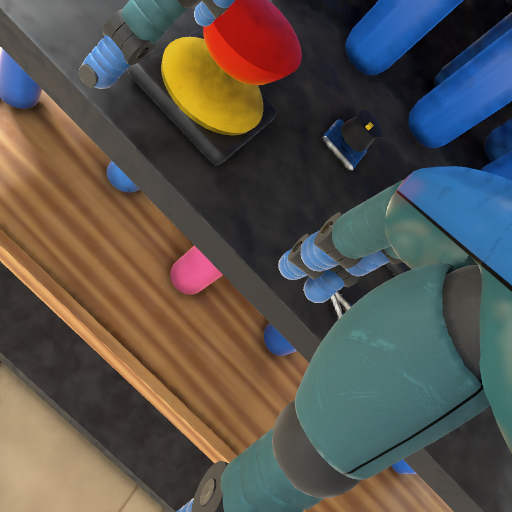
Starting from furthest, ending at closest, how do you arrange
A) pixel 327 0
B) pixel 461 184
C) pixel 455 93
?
pixel 327 0 → pixel 455 93 → pixel 461 184

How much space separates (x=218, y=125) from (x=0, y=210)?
1.519ft

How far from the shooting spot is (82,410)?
1061 mm

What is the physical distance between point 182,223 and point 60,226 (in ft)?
1.35

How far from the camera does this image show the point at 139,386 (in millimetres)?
761

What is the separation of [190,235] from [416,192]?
0.36 metres

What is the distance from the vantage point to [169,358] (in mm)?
789

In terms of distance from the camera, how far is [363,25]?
0.66 meters

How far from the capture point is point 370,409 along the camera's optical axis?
0.09 m

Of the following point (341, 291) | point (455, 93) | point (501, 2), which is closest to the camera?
point (341, 291)

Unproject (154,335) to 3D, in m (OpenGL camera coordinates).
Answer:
(-0.175, -0.137, -0.790)

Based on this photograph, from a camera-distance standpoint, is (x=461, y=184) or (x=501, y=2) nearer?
(x=461, y=184)

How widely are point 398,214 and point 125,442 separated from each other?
112.5cm

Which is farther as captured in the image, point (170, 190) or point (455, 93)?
point (455, 93)

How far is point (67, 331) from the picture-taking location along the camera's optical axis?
3.641ft

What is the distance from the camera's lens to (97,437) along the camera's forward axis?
1057 millimetres

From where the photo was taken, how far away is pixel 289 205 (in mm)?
509

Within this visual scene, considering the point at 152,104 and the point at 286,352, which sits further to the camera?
the point at 286,352

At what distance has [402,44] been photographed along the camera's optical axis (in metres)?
0.65

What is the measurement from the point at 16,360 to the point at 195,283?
0.52 metres

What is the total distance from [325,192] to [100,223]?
1.466 feet

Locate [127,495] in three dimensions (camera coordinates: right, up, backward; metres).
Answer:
(-0.309, -0.576, -1.099)

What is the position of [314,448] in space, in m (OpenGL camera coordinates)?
(0.012, -0.040, -0.096)
